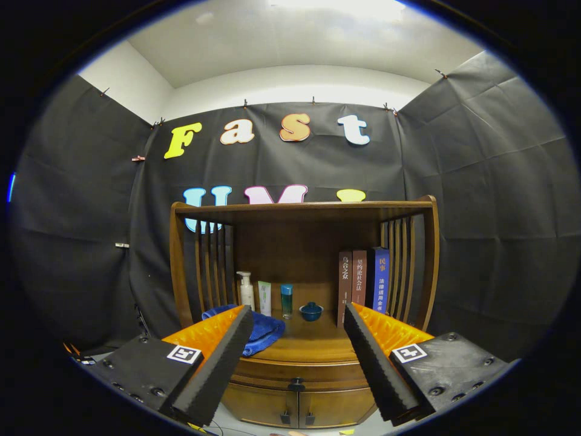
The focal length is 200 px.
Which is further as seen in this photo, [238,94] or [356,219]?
[238,94]

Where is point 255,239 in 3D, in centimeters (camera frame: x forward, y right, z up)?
(71.1, -12.7, -8.9)

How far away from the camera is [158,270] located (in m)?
1.06

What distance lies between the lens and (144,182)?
1.13m

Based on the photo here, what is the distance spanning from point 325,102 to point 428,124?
808mm

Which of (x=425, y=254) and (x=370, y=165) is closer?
(x=425, y=254)

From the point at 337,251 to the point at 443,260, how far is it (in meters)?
0.61

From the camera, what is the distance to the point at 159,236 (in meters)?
1.07

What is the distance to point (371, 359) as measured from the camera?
6.6 cm

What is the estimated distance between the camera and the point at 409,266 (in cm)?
40.4

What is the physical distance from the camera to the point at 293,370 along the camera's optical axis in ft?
0.99

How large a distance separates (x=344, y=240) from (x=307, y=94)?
1427mm

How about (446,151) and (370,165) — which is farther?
(370,165)

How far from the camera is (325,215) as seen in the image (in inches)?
18.76

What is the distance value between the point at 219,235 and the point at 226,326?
0.58 metres

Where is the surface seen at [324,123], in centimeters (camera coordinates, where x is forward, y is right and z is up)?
(119.7, 22.4, 74.5)

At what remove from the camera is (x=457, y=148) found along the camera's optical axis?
2.245 feet
